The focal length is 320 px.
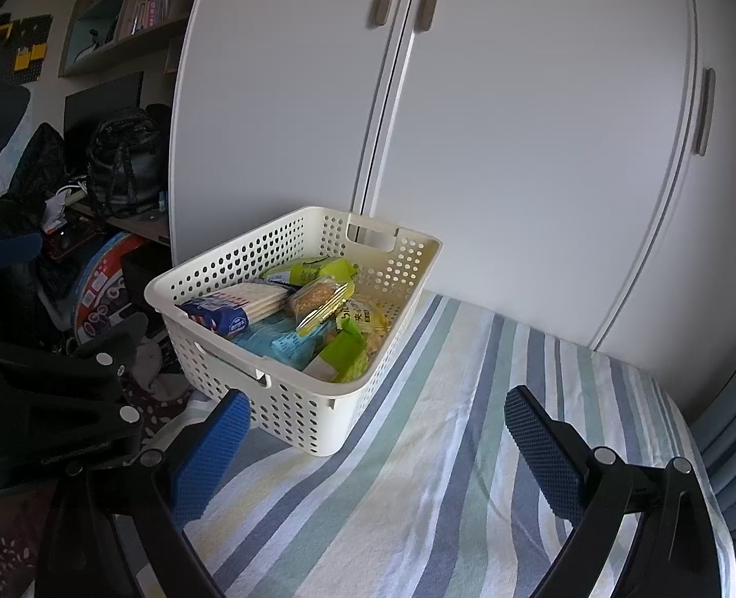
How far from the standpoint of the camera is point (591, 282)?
391mm

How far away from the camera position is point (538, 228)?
1.272 feet

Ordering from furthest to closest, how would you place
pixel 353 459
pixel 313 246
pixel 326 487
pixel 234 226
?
pixel 234 226 > pixel 313 246 > pixel 353 459 > pixel 326 487

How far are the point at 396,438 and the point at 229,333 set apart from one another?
0.16 meters

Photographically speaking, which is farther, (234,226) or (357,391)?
(234,226)

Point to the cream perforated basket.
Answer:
(297,413)

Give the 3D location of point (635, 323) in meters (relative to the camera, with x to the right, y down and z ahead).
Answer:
(0.439, 0.039, 0.385)

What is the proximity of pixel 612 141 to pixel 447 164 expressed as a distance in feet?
0.80

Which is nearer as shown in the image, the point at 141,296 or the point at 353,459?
the point at 353,459

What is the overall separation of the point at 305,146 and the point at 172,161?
0.32 meters

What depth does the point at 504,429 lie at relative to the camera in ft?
0.92

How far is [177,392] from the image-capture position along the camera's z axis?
0.62 meters

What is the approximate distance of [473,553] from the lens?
146 mm

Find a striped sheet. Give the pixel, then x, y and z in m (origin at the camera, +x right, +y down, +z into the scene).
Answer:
[431, 475], at (0.050, 0.144, 0.227)

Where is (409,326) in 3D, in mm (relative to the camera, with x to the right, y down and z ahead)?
(51, 34, 397)

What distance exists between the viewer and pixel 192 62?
406 millimetres

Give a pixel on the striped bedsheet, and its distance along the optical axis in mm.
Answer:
(431, 501), 203 mm

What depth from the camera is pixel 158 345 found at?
2.275 feet

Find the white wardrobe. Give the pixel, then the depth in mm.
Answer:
(482,140), 359 mm

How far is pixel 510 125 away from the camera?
337 mm

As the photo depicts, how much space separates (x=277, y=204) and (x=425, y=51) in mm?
328
